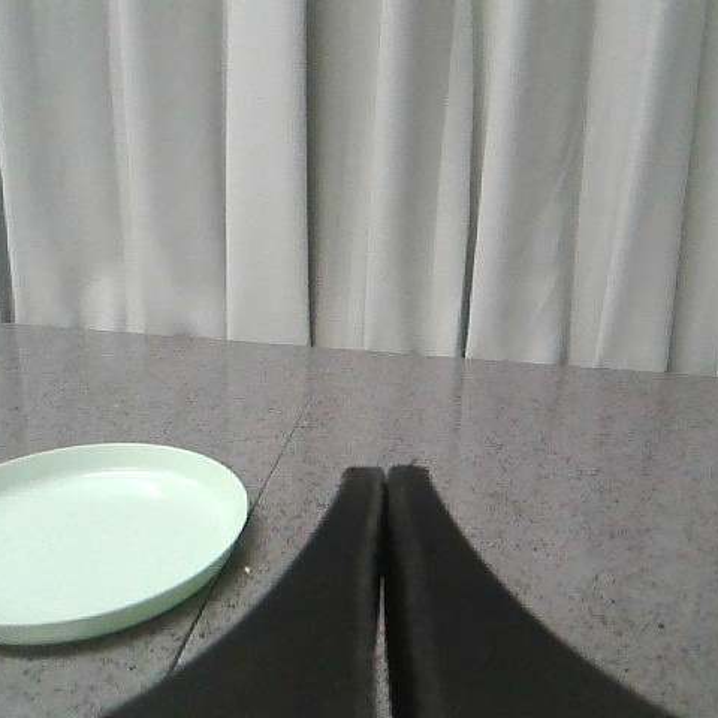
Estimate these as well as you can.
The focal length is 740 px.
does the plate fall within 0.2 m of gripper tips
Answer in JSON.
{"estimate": false}
